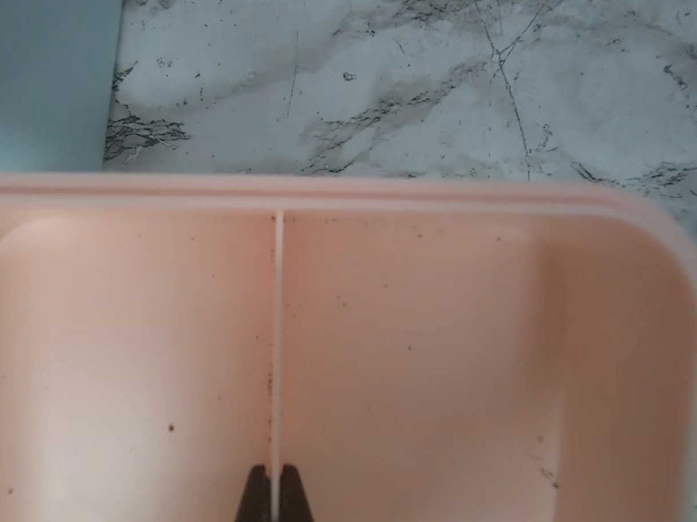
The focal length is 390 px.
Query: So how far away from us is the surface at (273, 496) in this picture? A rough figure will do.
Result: approx. 0.08 m
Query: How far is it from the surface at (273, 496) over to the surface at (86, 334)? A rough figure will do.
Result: approx. 0.07 m
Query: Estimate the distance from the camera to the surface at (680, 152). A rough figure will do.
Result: approx. 0.31 m
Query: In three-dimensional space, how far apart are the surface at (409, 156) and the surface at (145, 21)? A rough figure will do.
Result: approx. 0.20 m
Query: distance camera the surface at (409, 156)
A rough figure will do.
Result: approx. 0.28 m
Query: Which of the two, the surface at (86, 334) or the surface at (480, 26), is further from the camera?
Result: the surface at (480, 26)
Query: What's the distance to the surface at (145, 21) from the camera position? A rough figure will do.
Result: approx. 0.24 m
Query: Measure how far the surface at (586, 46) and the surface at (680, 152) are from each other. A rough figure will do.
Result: approx. 0.09 m
